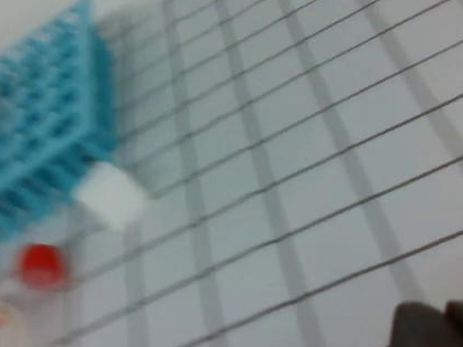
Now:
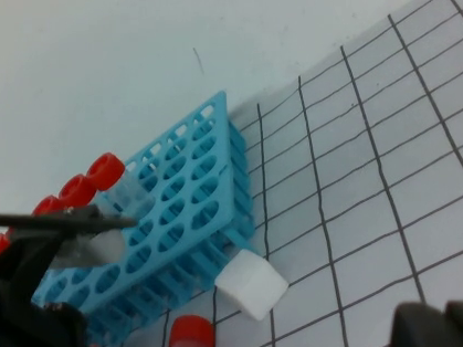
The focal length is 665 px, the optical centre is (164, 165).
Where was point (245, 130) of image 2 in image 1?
[110, 43]
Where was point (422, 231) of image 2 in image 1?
[280, 146]
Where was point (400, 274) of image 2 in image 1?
[257, 187]
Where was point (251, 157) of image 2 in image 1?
[115, 70]
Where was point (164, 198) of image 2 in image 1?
[21, 107]
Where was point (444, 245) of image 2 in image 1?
[300, 159]
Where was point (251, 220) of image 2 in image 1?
[112, 133]
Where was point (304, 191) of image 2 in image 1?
[168, 106]
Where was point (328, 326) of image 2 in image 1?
[187, 236]
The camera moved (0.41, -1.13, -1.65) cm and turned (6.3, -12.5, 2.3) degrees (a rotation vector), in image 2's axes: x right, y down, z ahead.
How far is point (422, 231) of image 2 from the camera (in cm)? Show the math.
Match in image 1: (280, 146)
Lens distortion: small
Corrected for the turn = (280, 146) rotated by (-6.3, 12.5, -2.3) degrees = (439, 213)
Disparity in y = 213 - 231 = -18 px
Pixels from centre = 213 - 165 = 48 px
Depth = (focal length * move down - pixels from centre * move ahead) / disparity = (665 * (-1.13) - 48 * (-1.65)) / (-18) = (-751.45 - (-79.2)) / (-18) = -672.25 / (-18) = 37.3 cm
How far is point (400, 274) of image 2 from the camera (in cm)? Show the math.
Match in image 1: (257, 187)
Lens distortion: small
Corrected for the turn = (257, 187) rotated by (-6.3, 12.5, -2.3) degrees = (416, 257)
Disparity in y = 257 - 274 = -17 px
Pixels from centre = 257 - 165 = 92 px
Depth = (focal length * move down - pixels from centre * move ahead) / disparity = (665 * (-1.13) - 92 * (-1.65)) / (-17) = (-751.45 - (-151.8)) / (-17) = -599.65 / (-17) = 35.3 cm
